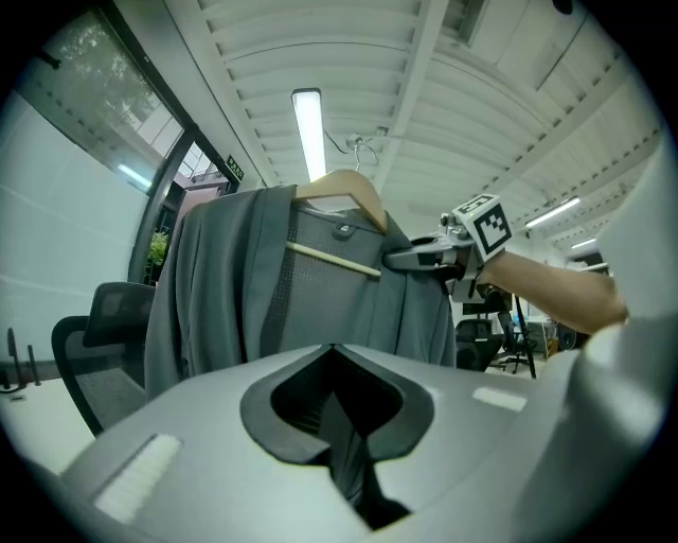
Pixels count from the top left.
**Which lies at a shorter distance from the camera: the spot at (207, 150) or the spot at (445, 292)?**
The spot at (445, 292), it seems.

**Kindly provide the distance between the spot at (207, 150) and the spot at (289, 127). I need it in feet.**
Somewhere around 3 feet.

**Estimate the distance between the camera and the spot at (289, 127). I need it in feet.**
It's 4 feet away.

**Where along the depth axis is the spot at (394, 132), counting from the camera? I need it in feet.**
Around 4 feet.

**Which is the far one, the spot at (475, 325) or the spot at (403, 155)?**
That's the spot at (403, 155).

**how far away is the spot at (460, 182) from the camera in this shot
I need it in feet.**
Estimated at 6 feet.

